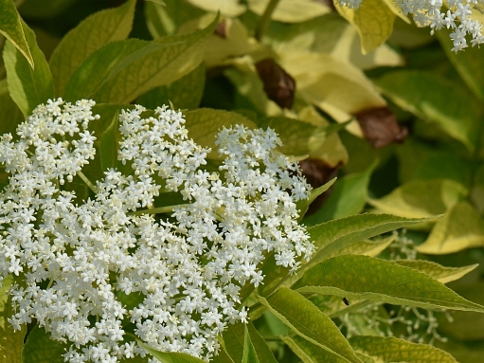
the serrated leaf @ 381,282 span: 83 mm.
the green leaf @ 333,244 actual length: 86 mm.
sensor-to-white flower cluster @ 136,235 distance: 531 mm.
